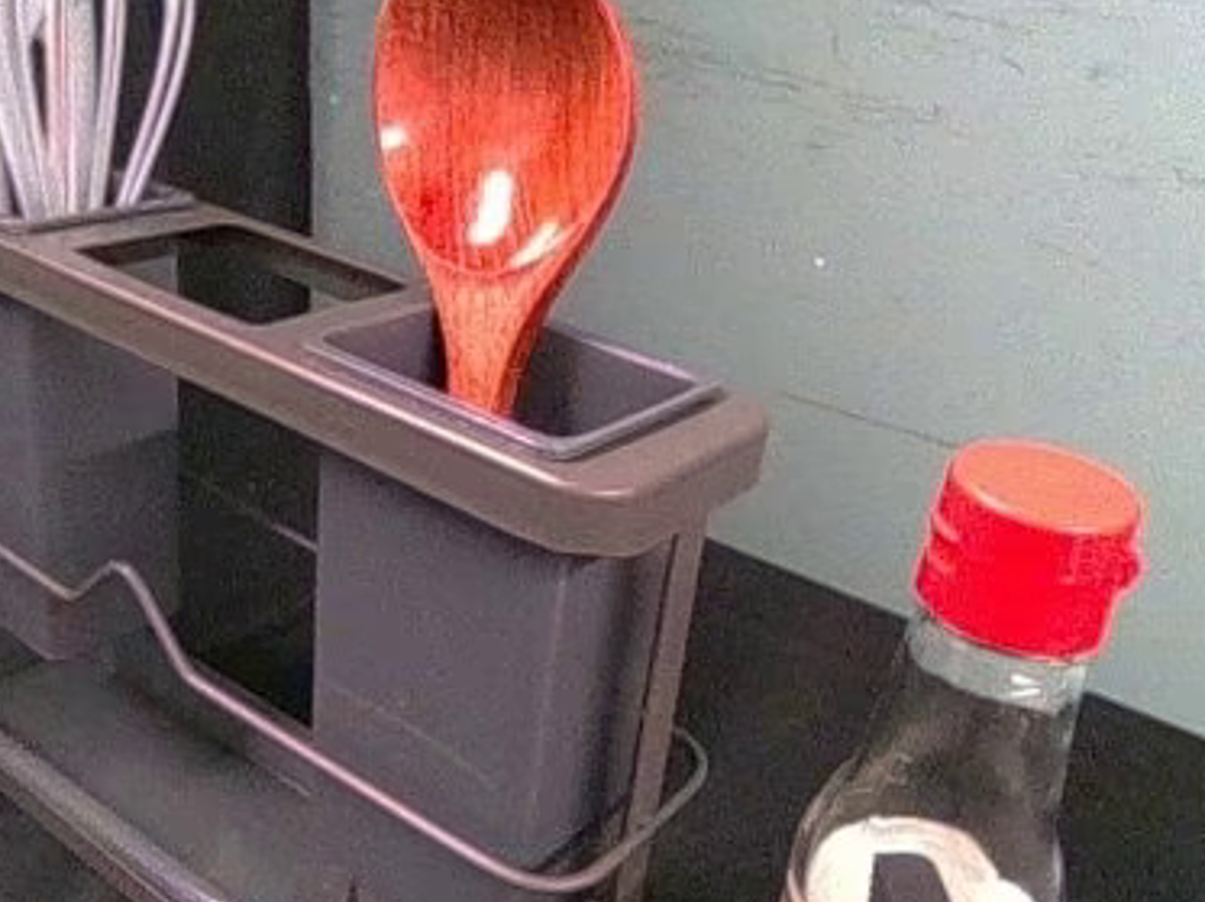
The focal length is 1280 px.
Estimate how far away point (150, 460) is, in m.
0.336
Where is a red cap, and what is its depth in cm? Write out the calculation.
Pixel: (1028, 560)
Endpoints: (933, 524), (1136, 575)
Size in pixels = √((1136 - 933)² + (575 - 524)²) = 209 px
Actual size ≈ 3.0 cm
Distance from the camera = focal length · actual size / size in pixels = 1280 · 3.0 / 209 = 18.4 cm
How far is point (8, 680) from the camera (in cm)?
38.4
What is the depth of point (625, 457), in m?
0.207
